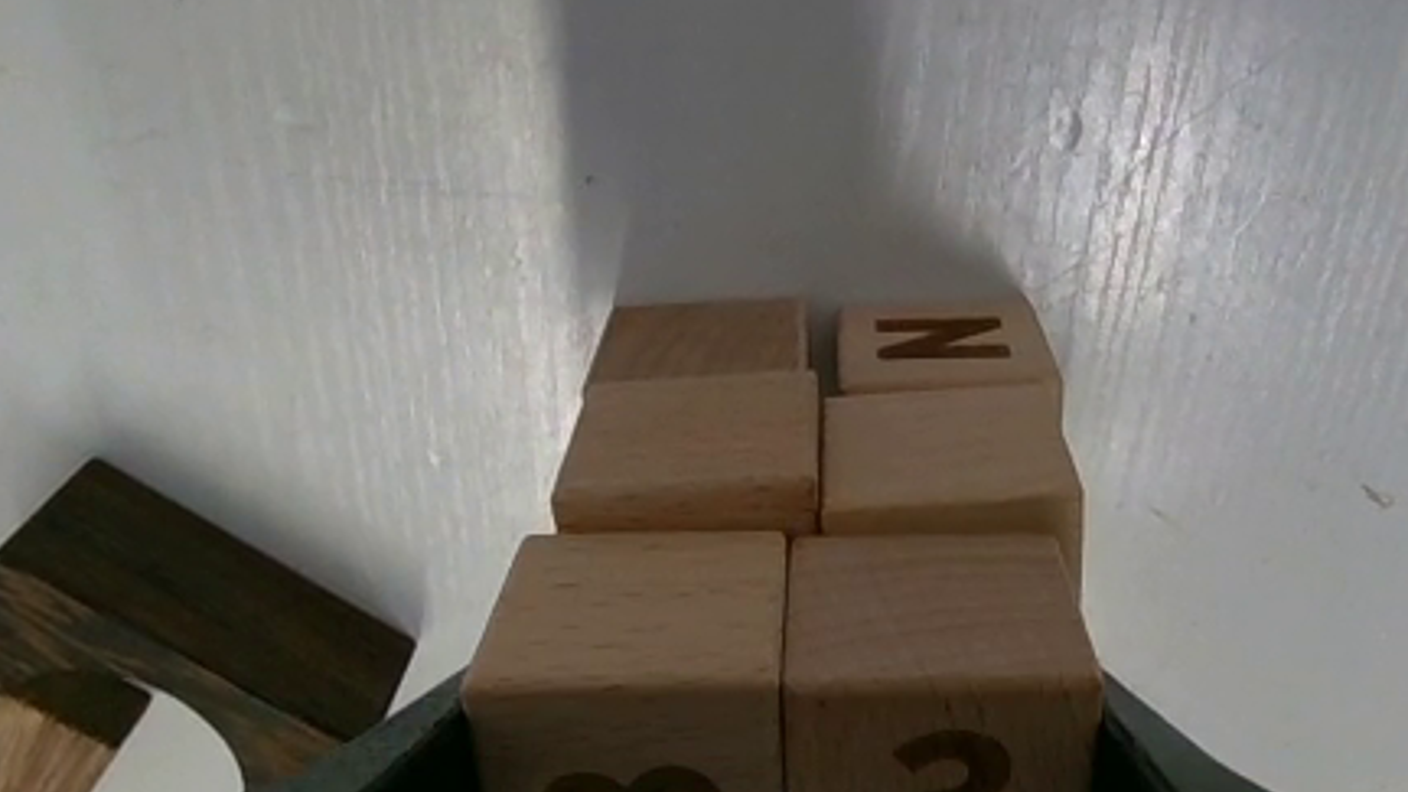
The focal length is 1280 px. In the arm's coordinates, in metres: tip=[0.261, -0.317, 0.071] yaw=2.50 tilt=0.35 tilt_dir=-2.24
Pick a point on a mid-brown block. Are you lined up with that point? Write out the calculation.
Mid-brown block: pixel (940, 663)
Spot straight below the gripper: (795, 674)
Error right in the picture ~ 0.014 m
Error up in the picture ~ 0.018 m
Picture right, in the arm's axes = (cos(yaw), sin(yaw)) = (cos(2.50), sin(2.50)) = (-0.801, 0.598)
Picture up, in the arm's axes = (-sin(yaw), cos(yaw)) = (-0.598, -0.801)
Move = error right * picture right + error up * picture up = 0.014 * (-0.801, 0.598) + 0.018 * (-0.598, -0.801) = (-0.022, -0.006) m
New position = tip + move = (0.261, -0.317) + (-0.022, -0.006) = (0.239, -0.323) m
Length of the move = sqrt((-0.022)**2 + (-0.006)**2) = 0.023 m
Lined up (within 0.02 m)? 0.023 >= 0.02, so no
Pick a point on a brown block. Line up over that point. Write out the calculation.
Brown block: pixel (650, 337)
Spot straight below the gripper: (795, 674)
Error right in the picture ~ -0.023 m
Error up in the picture ~ 0.022 m
Picture right, in the arm's axes = (cos(yaw), sin(yaw)) = (cos(2.50), sin(2.50)) = (-0.801, 0.598)
Picture up, in the arm's axes = (-sin(yaw), cos(yaw)) = (-0.598, -0.801)
Move = error right * picture right + error up * picture up = -0.023 * (-0.801, 0.598) + 0.022 * (-0.598, -0.801) = (0.005, -0.031) m
New position = tip + move = (0.261, -0.317) + (0.005, -0.031) = (0.266, -0.348) m
Length of the move = sqrt(0.005**2 + (-0.031)**2) = 0.031 m
Lined up before the move (within 0.02 m)? 0.031 >= 0.02, so no
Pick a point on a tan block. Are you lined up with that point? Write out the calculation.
Tan block: pixel (666, 451)
Spot straight below the gripper: (795, 674)
Error right in the picture ~ -0.015 m
Error up in the picture ~ 0.024 m
Picture right, in the arm's axes = (cos(yaw), sin(yaw)) = (cos(2.50), sin(2.50)) = (-0.801, 0.598)
Picture up, in the arm's axes = (-sin(yaw), cos(yaw)) = (-0.598, -0.801)
Move = error right * picture right + error up * picture up = -0.015 * (-0.801, 0.598) + 0.024 * (-0.598, -0.801) = (-0.002, -0.028) m
New position = tip + move = (0.261, -0.317) + (-0.002, -0.028) = (0.259, -0.345) m
Length of the move = sqrt((-0.002)**2 + (-0.028)**2) = 0.028 m
Lined up (within 0.02 m)? 0.028 >= 0.02, so no
